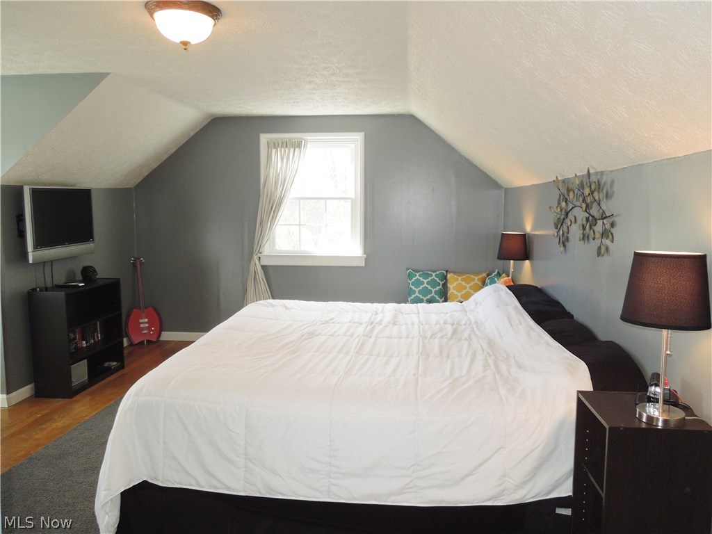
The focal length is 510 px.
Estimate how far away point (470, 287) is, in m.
4.781
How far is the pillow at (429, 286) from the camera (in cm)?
486.5
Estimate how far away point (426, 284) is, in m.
4.800
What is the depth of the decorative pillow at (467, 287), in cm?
484.6
